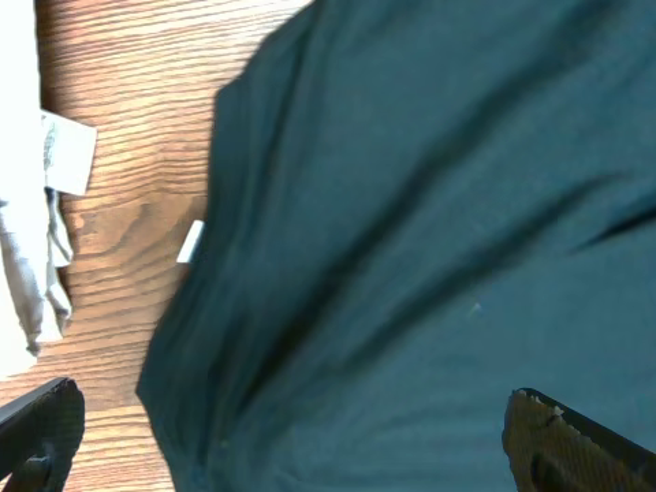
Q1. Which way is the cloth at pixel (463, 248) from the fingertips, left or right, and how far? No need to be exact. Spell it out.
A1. Ten centimetres to the right

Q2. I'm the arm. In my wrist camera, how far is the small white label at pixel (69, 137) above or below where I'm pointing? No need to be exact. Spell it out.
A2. Two centimetres up

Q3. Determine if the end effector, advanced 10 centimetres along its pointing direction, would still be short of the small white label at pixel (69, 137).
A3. Yes

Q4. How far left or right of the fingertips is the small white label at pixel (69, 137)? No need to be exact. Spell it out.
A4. Twelve centimetres to the left

